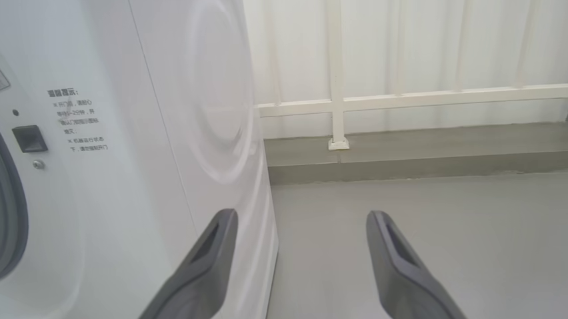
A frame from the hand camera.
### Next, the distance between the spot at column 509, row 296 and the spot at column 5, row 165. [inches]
32.5 inches

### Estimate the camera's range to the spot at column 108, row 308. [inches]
12.7 inches

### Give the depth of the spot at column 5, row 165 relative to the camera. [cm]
28.8 centimetres

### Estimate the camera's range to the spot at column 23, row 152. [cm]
28.0 centimetres

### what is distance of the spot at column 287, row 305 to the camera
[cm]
66.9 centimetres

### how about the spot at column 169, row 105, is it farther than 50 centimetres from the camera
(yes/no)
No

